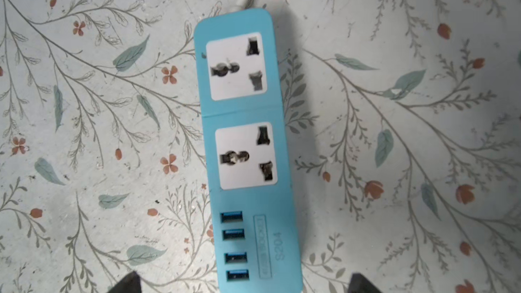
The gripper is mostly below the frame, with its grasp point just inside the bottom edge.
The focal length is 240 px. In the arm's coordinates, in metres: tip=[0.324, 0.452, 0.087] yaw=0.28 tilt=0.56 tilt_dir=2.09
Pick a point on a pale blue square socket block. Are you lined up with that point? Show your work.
Pale blue square socket block: pixel (265, 202)
Spot straight below the gripper: (253, 250)
Gap right in the picture ≈ 0.007 m
Gap up in the picture ≈ 0.025 m
Picture right, in the arm's axes = (cos(yaw), sin(yaw)) = (cos(0.28), sin(0.28)) = (0.961, 0.276)
Picture up, in the arm's axes = (-sin(yaw), cos(yaw)) = (-0.276, 0.961)
Move = gap right × picture right + gap up × picture up = 0.007 × (0.961, 0.276) + 0.025 × (-0.276, 0.961) = (0.000, 0.026) m
Target = tip + move = (0.324, 0.452) + (0.000, 0.026) = (0.324, 0.478) m
Distance to move = √(0.000² + 0.026²) = 0.026 m
Lined up (within 0.02 m)? 0.026 ≥ 0.02, so no
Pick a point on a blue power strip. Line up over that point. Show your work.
Blue power strip: pixel (239, 83)
Spot straight below the gripper: (253, 250)
Gap right in the picture ≈ -0.007 m
Gap up in the picture ≈ 0.091 m
Picture right, in the arm's axes = (cos(yaw), sin(yaw)) = (cos(0.28), sin(0.28)) = (0.961, 0.276)
Picture up, in the arm's axes = (-sin(yaw), cos(yaw)) = (-0.276, 0.961)
Move = gap right × picture right + gap up × picture up = -0.007 × (0.961, 0.276) + 0.091 × (-0.276, 0.961) = (-0.032, 0.086) m
Target = tip + move = (0.324, 0.452) + (-0.032, 0.086) = (0.292, 0.538) m
Distance to move = √((-0.032)² + 0.086²) = 0.092 m
Lined up already (within 0.02 m)? 0.092 ≥ 0.02, so no
